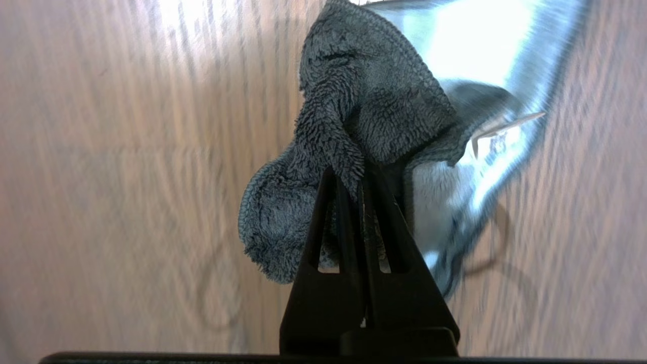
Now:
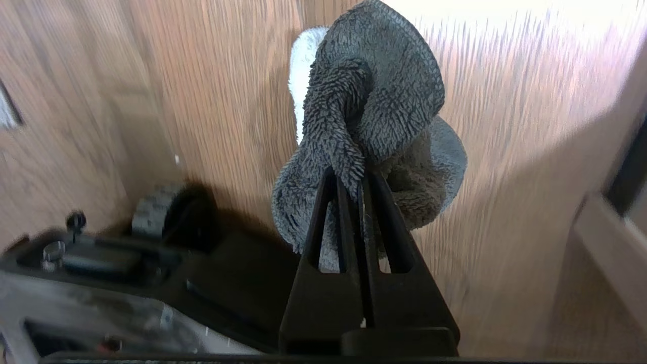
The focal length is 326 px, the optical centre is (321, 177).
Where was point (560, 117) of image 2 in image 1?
out of view
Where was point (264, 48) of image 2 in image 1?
out of view
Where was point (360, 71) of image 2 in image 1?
moved
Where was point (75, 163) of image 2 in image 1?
out of view
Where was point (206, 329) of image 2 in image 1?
out of view
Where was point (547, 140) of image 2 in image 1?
out of view
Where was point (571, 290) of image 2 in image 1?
out of view
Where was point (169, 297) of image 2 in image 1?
out of view
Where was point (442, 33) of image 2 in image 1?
out of view
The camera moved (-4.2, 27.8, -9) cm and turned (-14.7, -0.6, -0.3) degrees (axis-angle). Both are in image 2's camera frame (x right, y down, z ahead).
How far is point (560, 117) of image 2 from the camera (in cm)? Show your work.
Match in image 1: out of view, so can't triangulate
Depth ≈ 39.0 cm
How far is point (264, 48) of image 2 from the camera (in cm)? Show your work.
Match in image 1: out of view, so can't triangulate
Depth ≈ 41.3 cm
